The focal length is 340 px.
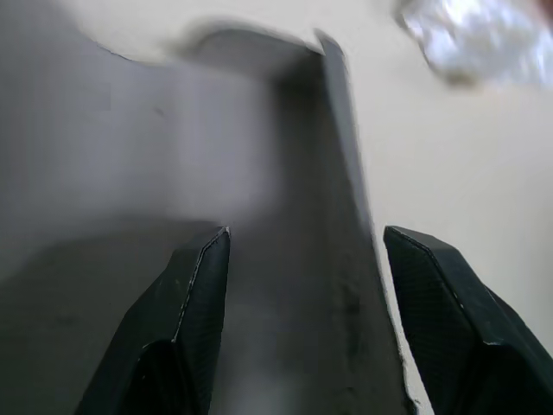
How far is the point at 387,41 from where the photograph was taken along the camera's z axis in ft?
0.589

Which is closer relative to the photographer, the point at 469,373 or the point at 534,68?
the point at 469,373

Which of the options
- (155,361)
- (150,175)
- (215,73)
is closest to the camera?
(155,361)

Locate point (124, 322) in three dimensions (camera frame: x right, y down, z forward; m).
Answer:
(-0.028, 0.021, 0.062)

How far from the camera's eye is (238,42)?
0.460ft

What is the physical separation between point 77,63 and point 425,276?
0.409 feet

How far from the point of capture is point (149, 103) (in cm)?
11.9

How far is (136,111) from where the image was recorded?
0.116 m

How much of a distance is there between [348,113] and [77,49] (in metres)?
0.098

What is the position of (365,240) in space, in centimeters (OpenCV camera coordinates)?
(2.6, 1.0, 10.2)

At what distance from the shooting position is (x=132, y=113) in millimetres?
115

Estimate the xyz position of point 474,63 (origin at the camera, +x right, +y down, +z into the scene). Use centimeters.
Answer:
(11.1, -8.2, 18.9)

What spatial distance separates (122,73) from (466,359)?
12.9cm

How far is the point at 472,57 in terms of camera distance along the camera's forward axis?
0.187m

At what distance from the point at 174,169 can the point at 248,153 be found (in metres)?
0.028

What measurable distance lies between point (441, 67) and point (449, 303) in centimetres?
16.2

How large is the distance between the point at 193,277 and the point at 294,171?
69 mm

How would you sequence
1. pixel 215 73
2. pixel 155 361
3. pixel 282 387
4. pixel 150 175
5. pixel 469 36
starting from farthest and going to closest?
1. pixel 469 36
2. pixel 215 73
3. pixel 150 175
4. pixel 282 387
5. pixel 155 361

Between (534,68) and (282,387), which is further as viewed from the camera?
(534,68)

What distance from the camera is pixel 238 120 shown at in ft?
0.424

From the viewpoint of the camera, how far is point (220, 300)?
0.087 m

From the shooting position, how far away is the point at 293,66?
14.2 centimetres

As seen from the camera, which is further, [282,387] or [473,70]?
[473,70]
